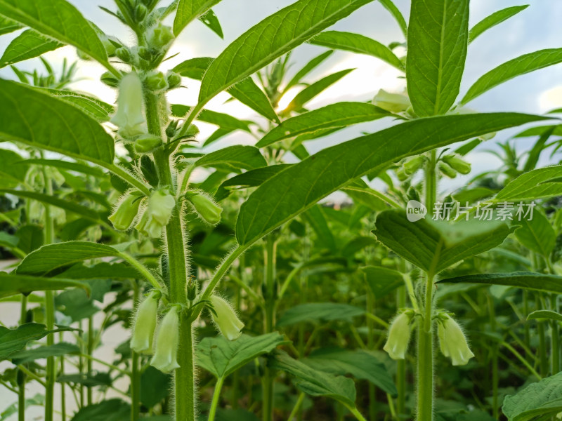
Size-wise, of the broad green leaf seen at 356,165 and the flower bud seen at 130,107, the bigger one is the broad green leaf.
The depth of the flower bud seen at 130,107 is 25 cm.
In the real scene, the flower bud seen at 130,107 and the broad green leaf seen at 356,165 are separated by 10 cm, point to point.
